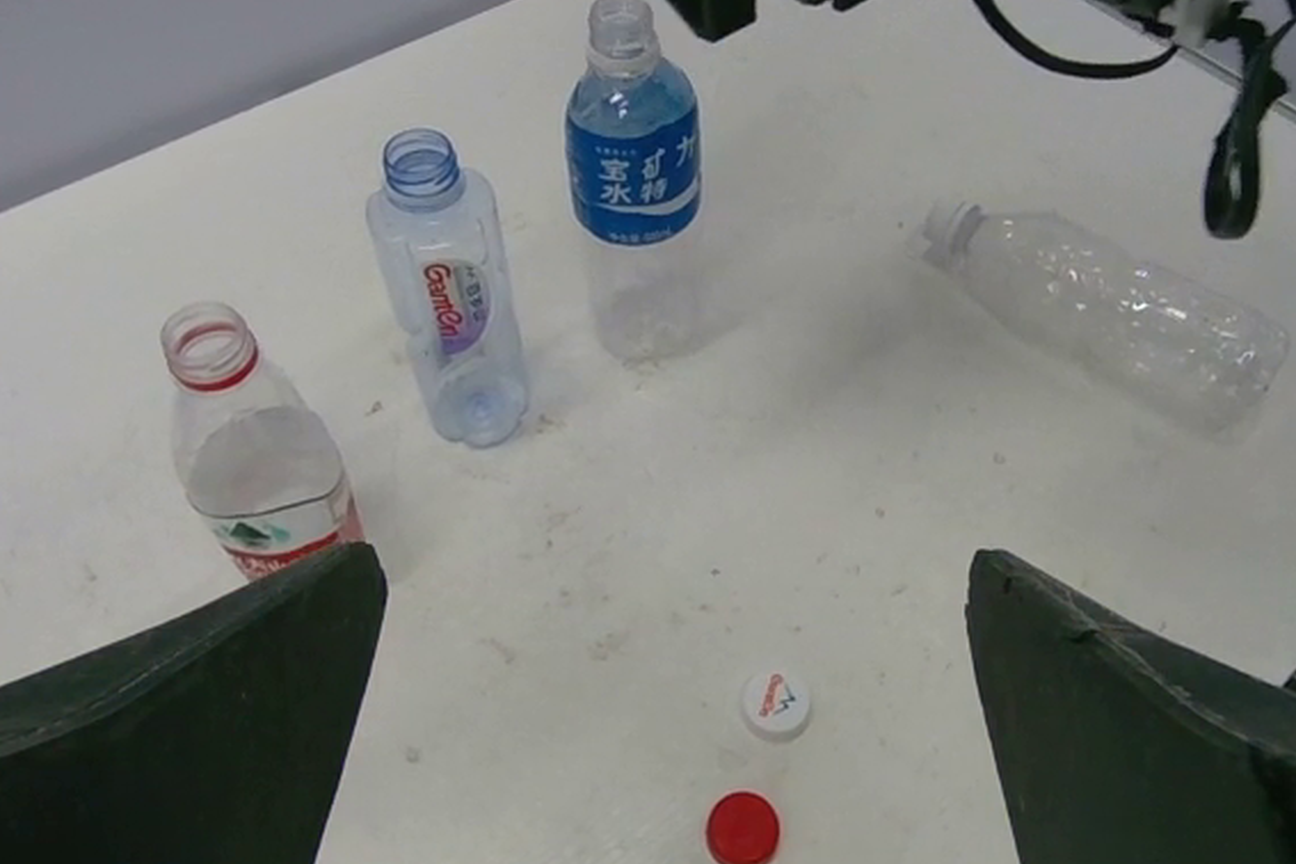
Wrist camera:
[request] Could a parallel gripper set to 12 cm close around the bottle at (430, 211)?
[reply] yes
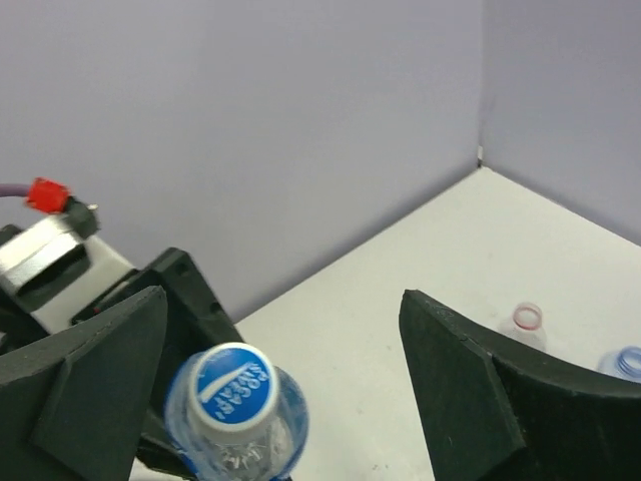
[request] Could a parallel gripper set to 7 cm close around the blue cap at (232, 375)?
[reply] yes
